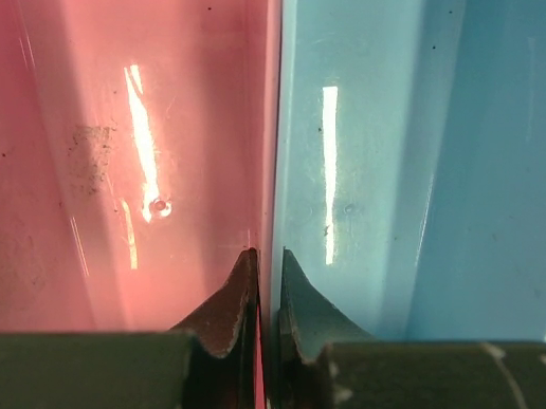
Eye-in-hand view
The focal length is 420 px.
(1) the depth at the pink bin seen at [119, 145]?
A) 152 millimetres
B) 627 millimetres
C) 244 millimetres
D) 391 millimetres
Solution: A
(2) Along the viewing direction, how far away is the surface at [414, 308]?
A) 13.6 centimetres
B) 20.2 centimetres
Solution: B
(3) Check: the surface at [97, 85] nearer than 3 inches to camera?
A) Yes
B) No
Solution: B
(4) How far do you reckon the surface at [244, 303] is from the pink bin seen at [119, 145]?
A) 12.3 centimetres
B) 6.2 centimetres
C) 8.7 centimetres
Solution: C
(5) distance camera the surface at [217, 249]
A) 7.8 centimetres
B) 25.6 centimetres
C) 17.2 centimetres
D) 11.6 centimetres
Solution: C
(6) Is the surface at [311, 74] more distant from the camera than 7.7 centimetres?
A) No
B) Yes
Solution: B
